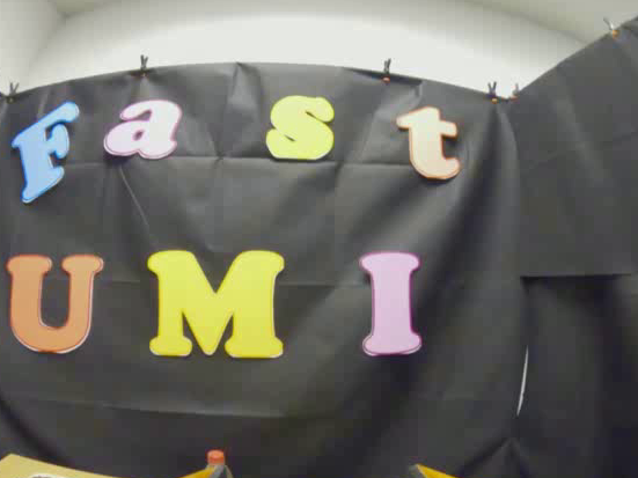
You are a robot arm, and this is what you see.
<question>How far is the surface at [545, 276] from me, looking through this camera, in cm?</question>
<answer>Close to 93.4 cm.</answer>
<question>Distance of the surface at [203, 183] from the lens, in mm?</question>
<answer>About 1015 mm from the camera.</answer>
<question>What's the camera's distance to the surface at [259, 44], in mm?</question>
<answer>The surface at [259, 44] sits about 1144 mm away.</answer>
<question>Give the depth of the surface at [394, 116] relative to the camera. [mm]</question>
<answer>Maybe 1125 mm.</answer>
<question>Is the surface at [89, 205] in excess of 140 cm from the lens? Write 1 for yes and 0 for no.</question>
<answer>0</answer>
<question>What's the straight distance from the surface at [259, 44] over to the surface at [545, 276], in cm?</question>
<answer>It comes to 127.1 cm.</answer>
